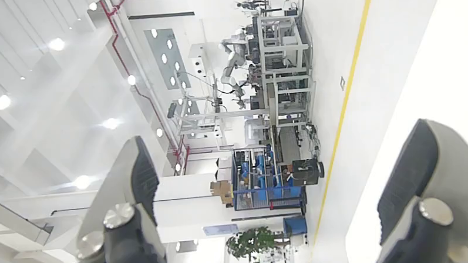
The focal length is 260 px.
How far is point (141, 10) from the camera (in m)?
6.709
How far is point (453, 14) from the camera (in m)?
0.287
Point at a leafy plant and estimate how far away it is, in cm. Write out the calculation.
Position in the image: (252, 241)
Endpoints: (227, 249), (274, 234)
Span in pixels = sqrt((274 - 227)^2 + (249 - 234)^2) = 49 px
Actual span: about 111.0 cm
Distance from the camera = focal length * actual span / span in pixels = 260 * 111.0 / 49 = 589.0 cm
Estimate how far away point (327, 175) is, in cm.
384.0
